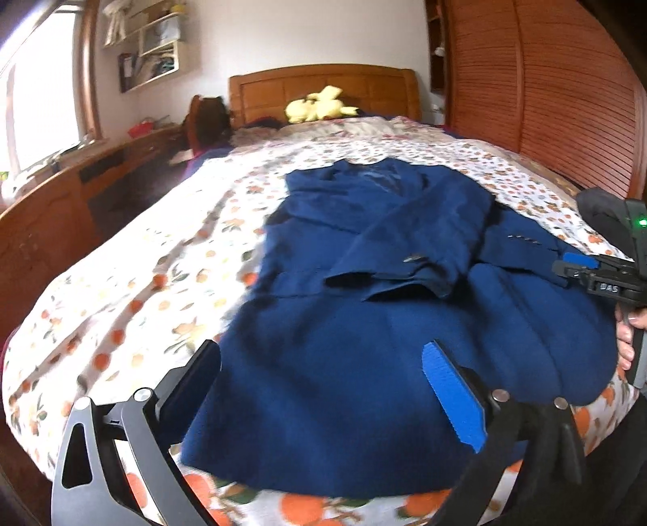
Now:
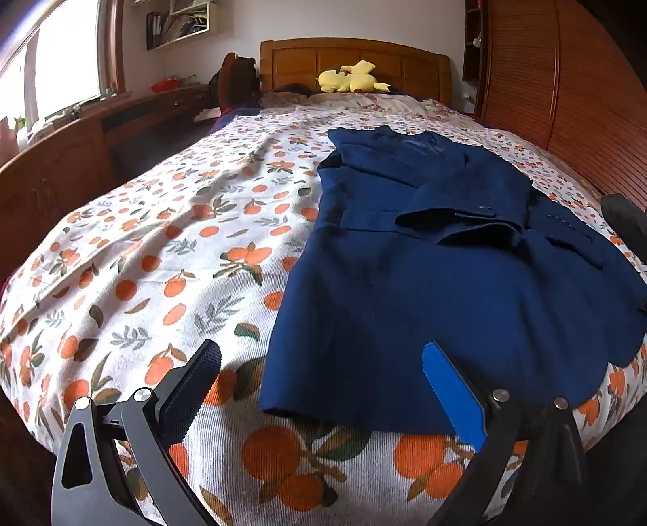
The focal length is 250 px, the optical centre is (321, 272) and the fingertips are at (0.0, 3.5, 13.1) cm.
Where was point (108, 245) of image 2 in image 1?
[87, 317]
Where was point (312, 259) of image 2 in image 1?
[226, 343]
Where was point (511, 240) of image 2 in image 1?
[435, 294]
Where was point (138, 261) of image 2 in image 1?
[109, 335]
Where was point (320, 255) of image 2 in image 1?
[233, 338]
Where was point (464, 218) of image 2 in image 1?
[383, 279]
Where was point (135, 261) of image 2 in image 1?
[107, 336]
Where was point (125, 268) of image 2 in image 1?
[100, 342]
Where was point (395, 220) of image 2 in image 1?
[323, 281]
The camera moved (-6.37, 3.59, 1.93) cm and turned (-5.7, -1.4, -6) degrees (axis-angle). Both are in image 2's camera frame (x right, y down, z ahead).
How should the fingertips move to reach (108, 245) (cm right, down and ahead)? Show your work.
In image 1: (87, 317)
Lens distortion: too large to triangulate
Estimated depth ≈ 20.9 cm
Right of the camera ≈ -24.8 cm
Down from the camera ≈ -3.2 cm
Offset = (right, down, depth) - fingertips = (-24.8, -3.2, 20.9) - (0.0, 3.5, 13.1) = (-24.8, -6.7, 7.8) cm
Is that point where the fingertips would close? no
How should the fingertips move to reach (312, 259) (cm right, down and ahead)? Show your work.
In image 1: (226, 343)
Lens distortion: too large to triangulate
Estimated depth ≈ 15.6 cm
Right of the camera = (x - centre x) * depth / focal length = (312 - 321) * 15.6 / 250 = -0.6 cm
Down from the camera = (y - centre y) * depth / focal length = (259 - 272) * 15.6 / 250 = -0.8 cm
Offset = (right, down, depth) - fingertips = (-0.6, -0.8, 15.6) - (0.0, 3.5, 13.1) = (-0.6, -4.3, 2.5) cm
Is that point where the fingertips would close? no
